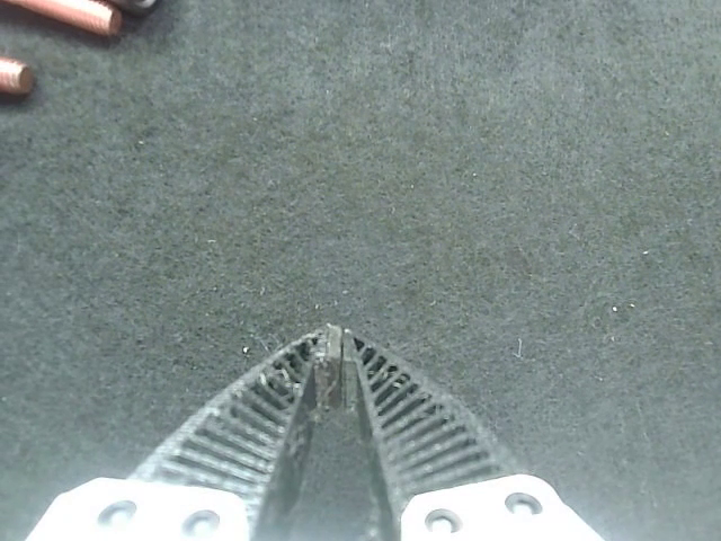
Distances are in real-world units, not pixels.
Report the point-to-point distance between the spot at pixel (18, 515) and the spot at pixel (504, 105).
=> In the real scene, the spot at pixel (18, 515) and the spot at pixel (504, 105) are separated by 18.4 centimetres, point to point.
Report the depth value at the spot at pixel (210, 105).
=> From where the picture was taken, the spot at pixel (210, 105) is about 15.6 centimetres away.
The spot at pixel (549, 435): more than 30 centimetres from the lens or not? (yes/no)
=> no
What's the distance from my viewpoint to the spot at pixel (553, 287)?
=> The spot at pixel (553, 287) appears at a camera distance of 15.6 centimetres.
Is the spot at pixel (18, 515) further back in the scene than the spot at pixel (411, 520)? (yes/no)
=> yes
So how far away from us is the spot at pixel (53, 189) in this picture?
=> Along the camera's viewing axis, the spot at pixel (53, 189) is 15.1 centimetres out.
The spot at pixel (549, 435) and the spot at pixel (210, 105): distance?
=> Measured point to point, the spot at pixel (549, 435) and the spot at pixel (210, 105) are 14.1 centimetres apart.
